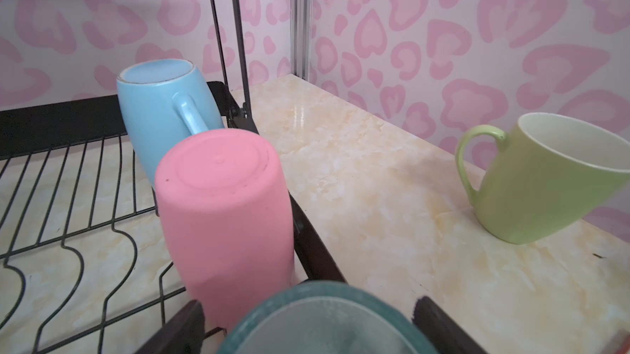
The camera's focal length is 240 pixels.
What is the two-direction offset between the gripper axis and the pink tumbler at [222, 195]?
3.7 cm left and 3.6 cm up in the gripper's own frame.
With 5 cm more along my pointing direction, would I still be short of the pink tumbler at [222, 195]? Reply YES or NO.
NO
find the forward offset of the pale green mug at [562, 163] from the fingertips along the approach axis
Around 10.4 cm to go.
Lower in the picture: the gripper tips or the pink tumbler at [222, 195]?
The gripper tips are lower in the picture.
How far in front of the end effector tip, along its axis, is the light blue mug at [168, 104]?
Something like 11.7 cm.
